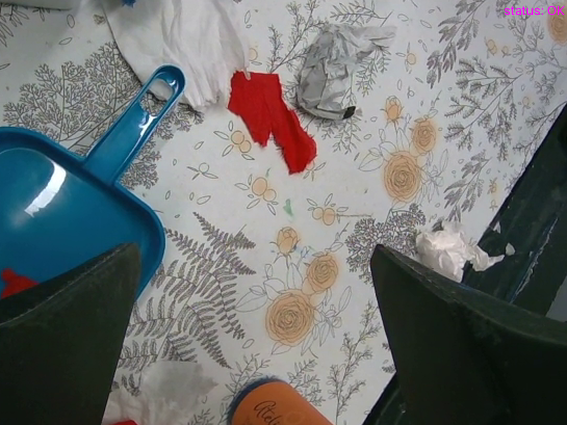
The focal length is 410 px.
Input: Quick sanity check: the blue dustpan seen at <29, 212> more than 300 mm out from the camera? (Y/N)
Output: N.
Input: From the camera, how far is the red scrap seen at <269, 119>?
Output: Roughly 282 mm.
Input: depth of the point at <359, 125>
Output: Roughly 319 mm.
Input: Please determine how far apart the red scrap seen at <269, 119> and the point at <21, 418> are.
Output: Roughly 235 mm.
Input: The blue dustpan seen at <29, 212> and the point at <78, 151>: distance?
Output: Roughly 44 mm.
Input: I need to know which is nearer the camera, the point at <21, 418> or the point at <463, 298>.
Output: The point at <21, 418>.
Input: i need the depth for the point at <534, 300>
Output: Roughly 426 mm.
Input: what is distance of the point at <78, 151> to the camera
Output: Roughly 230 mm.
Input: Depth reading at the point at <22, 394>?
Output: Roughly 75 mm.
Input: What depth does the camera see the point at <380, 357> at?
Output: Roughly 339 mm.
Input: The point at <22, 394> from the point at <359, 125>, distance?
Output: Roughly 286 mm.
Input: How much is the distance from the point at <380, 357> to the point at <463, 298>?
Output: Roughly 264 mm.
